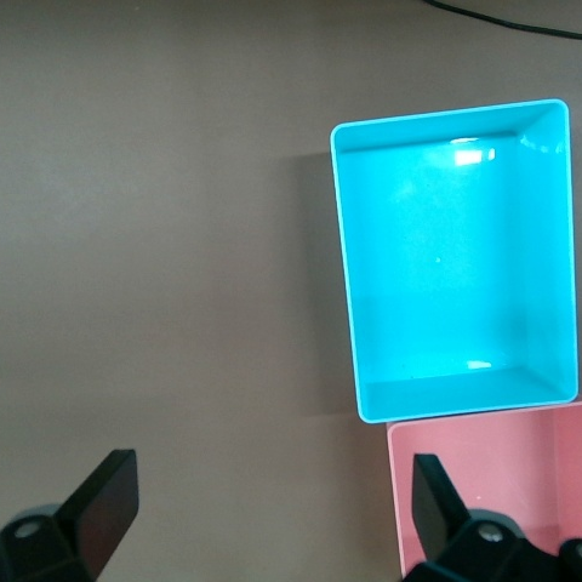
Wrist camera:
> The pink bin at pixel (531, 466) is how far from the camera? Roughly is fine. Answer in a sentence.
In this image, the depth of the pink bin at pixel (531, 466) is roughly 62 centimetres.
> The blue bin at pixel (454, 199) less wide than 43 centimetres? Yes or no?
Yes.
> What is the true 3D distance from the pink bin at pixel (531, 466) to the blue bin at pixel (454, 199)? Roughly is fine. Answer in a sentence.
The distance separating the pink bin at pixel (531, 466) and the blue bin at pixel (454, 199) is roughly 37 centimetres.
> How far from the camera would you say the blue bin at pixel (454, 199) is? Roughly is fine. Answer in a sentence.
The scene depth at the blue bin at pixel (454, 199) is 58 centimetres.
